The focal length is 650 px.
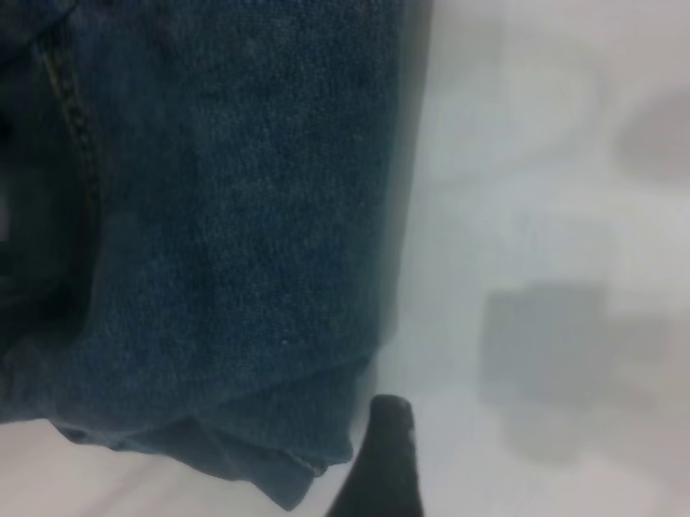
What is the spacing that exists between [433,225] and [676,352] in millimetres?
81

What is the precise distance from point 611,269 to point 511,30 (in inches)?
3.07

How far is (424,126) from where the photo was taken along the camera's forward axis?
21.2 centimetres

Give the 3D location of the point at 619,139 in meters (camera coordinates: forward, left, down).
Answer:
(0.193, -0.081, -0.037)

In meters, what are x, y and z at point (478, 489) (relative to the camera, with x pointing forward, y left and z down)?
(0.218, -0.046, 0.074)

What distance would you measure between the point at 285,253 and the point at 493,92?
0.082 m

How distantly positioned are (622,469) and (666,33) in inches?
5.07

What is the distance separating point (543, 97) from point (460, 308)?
0.230 ft

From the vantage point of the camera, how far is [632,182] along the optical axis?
0.193m

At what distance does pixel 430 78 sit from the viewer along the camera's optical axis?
209mm

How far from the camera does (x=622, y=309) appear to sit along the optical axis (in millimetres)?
198

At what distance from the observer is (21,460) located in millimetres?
291

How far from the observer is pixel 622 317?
19.8cm

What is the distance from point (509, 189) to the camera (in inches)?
8.07

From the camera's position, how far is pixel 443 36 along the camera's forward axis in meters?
0.207

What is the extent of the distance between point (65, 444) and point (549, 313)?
8.11 inches

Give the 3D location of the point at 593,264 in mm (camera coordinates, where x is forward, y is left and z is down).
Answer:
(199, -77, 0)

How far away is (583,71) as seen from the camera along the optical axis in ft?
0.636
